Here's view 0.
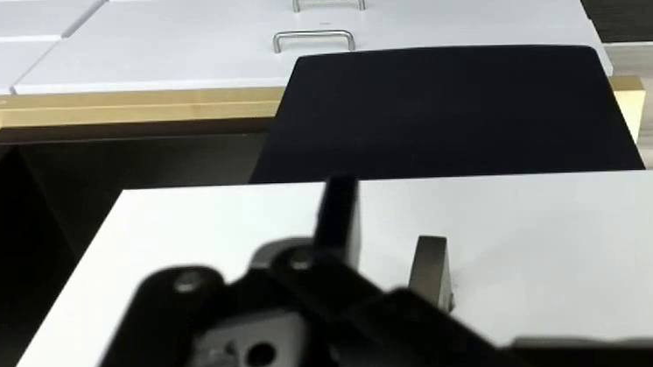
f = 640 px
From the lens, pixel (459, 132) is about 23 in away.
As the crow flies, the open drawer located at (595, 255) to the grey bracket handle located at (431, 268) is 3 in.
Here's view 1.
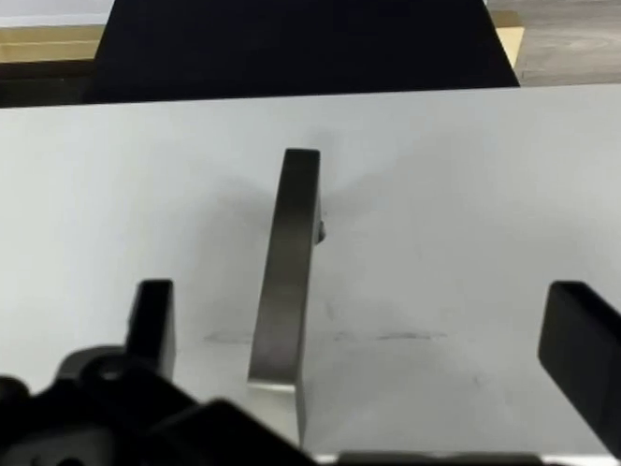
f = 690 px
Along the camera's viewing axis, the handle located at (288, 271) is 7 in out.
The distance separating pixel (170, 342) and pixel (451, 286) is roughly 4 in.
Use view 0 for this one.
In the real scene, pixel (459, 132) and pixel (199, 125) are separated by 14 in, point to point.
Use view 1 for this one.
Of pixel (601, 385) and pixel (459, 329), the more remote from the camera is pixel (459, 329).
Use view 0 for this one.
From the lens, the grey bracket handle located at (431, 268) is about 9 in away.
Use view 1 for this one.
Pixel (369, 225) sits 9 in from the camera.
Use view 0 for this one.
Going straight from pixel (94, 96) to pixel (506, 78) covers 20 in.
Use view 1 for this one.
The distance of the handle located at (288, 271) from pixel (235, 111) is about 5 in.
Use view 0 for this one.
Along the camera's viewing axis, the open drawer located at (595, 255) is 11 in out.
